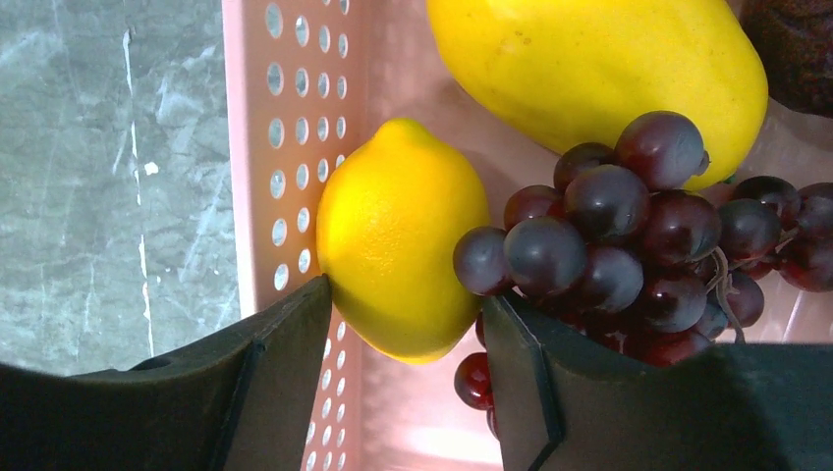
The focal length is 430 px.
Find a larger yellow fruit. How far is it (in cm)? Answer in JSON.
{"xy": [403, 203], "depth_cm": 13.1}
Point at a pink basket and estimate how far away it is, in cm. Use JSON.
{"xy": [334, 66], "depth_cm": 14.5}
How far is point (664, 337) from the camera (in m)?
0.117
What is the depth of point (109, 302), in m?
0.239
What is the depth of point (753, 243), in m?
0.125
